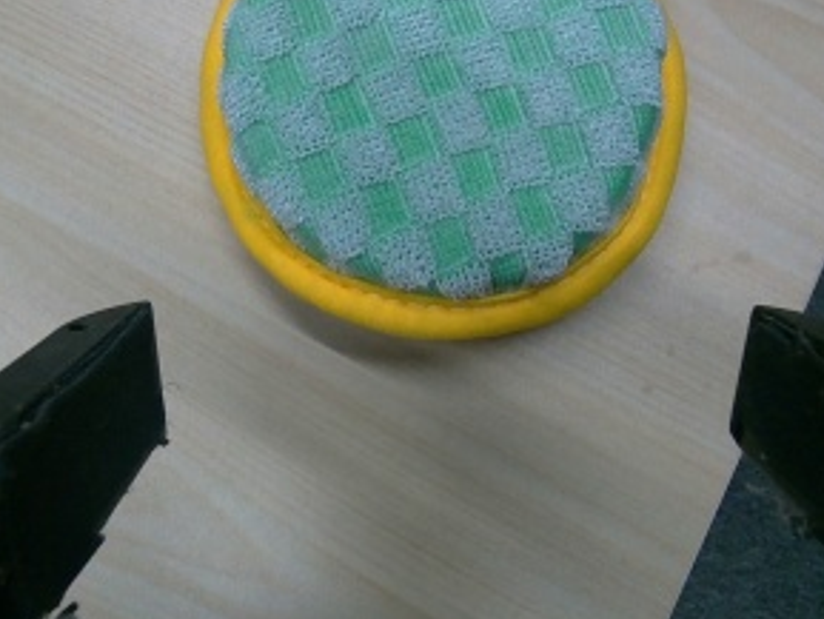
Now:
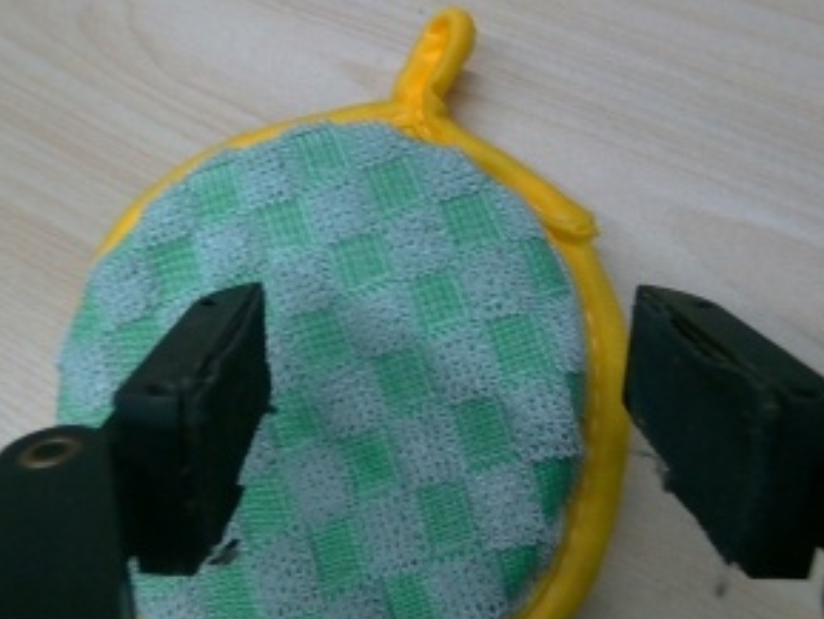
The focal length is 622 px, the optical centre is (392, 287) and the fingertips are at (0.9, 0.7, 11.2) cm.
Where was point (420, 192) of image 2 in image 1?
out of view
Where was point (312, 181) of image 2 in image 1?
out of view
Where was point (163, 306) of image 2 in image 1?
out of view
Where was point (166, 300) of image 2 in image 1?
out of view
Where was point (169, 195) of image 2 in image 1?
out of view
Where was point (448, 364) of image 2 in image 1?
[566, 39]
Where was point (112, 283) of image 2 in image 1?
out of view
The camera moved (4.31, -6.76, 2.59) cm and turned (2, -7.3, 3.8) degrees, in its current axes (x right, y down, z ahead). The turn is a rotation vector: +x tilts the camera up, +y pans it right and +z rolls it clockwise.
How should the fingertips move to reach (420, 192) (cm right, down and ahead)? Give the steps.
Match in image 1: out of view, so can't triangulate
Depth by eye: about 11.9 cm
Right of the camera = (x - centre x) * depth / focal length = (420 - 392) * 11.9 / 622 = 0.5 cm
Down from the camera = (y - centre y) * depth / focal length = (192 - 287) * 11.9 / 622 = -1.8 cm
From the fingertips = (right, down, depth) - fingertips = (0.5, -1.8, 11.9) - (0.9, 0.7, 11.2) = (-0.4, -2.5, 0.7) cm
Between the fingers? no
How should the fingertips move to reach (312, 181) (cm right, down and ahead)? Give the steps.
Match in image 1: out of view, so can't triangulate
Depth by eye: about 12.2 cm
Right of the camera = (x - centre x) * depth / focal length = (312 - 392) * 12.2 / 622 = -1.6 cm
Down from the camera = (y - centre y) * depth / focal length = (181 - 287) * 12.2 / 622 = -2.1 cm
From the fingertips = (right, down, depth) - fingertips = (-1.6, -2.1, 12.2) - (0.9, 0.7, 11.2) = (-2.5, -2.8, 1.0) cm
Between the fingers? no
